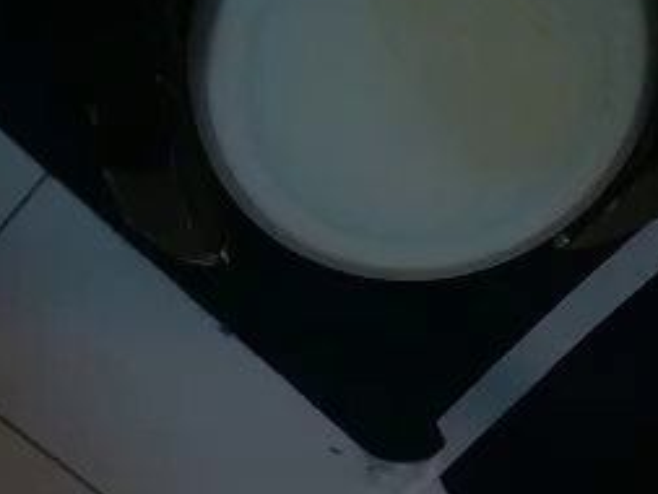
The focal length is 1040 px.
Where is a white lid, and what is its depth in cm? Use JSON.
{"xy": [425, 71], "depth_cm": 7.3}
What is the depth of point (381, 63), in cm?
7.3
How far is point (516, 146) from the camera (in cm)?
7.6
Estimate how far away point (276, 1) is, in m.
0.07
